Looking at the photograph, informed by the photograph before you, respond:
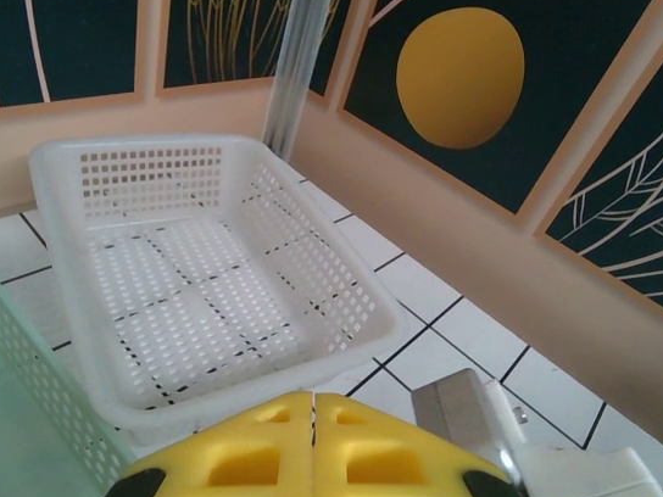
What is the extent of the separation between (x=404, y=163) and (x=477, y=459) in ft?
2.216

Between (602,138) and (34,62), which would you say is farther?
(602,138)

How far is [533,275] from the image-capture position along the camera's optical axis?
64.7 cm

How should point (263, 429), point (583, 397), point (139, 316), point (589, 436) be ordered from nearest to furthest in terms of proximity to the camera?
point (263, 429) < point (139, 316) < point (589, 436) < point (583, 397)

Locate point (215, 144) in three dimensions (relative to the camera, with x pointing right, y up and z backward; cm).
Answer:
(-14.2, 12.7, -57.9)

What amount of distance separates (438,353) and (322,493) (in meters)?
0.521

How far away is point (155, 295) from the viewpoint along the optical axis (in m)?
0.496

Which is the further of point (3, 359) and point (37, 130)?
point (37, 130)

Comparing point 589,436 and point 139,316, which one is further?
point 589,436

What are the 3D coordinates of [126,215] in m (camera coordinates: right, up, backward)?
(-0.244, 0.040, -0.560)

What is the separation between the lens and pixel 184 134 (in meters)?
0.561

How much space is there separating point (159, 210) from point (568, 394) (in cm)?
53.3

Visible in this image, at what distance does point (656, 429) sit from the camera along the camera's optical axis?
0.606m

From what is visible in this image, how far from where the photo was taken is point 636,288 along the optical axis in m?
0.573

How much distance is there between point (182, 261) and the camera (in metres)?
0.546

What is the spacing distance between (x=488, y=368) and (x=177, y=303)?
0.356m

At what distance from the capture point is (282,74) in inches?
30.42

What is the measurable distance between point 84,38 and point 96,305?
11.64 inches

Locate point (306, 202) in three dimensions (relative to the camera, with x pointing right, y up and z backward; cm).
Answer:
(-2.8, 5.0, -52.8)

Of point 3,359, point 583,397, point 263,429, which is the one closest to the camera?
point 263,429

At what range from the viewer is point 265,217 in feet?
1.920

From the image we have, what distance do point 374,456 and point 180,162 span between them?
1.791 ft

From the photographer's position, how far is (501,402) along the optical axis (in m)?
0.149
